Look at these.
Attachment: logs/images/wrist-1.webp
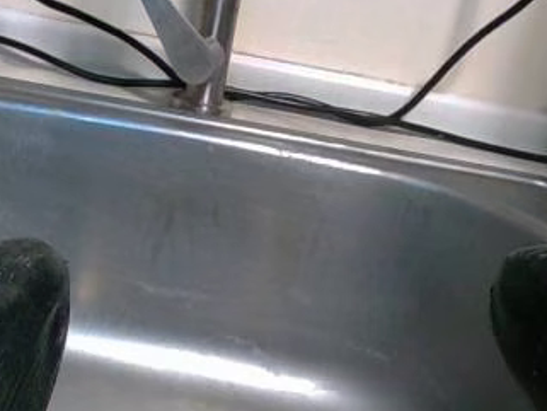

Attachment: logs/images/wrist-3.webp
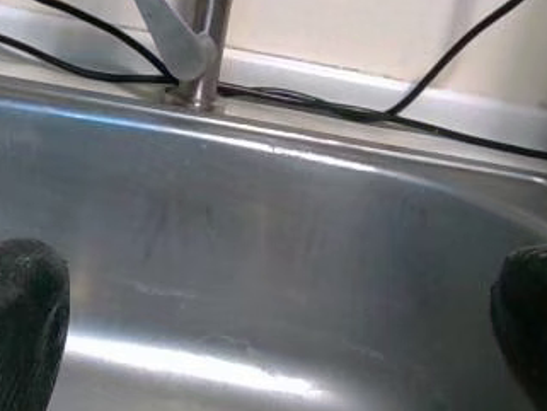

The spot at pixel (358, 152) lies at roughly 476 millimeters from the camera.
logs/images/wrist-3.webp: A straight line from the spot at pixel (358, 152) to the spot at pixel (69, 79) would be 219 millimeters long.
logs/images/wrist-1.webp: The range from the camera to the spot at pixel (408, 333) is 484 millimeters.
